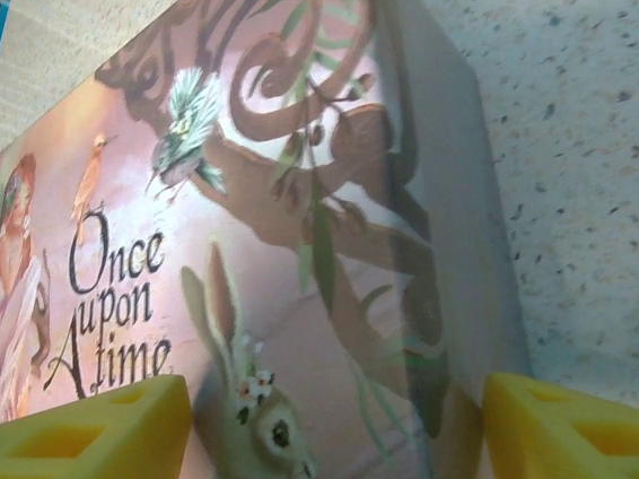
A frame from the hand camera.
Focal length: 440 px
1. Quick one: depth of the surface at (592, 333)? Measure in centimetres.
12.6
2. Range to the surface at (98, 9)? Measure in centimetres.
39.2
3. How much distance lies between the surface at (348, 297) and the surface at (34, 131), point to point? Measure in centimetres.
17.4
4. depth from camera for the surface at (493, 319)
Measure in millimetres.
114
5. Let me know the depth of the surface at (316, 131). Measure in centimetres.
9.0
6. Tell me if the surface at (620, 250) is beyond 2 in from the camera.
yes
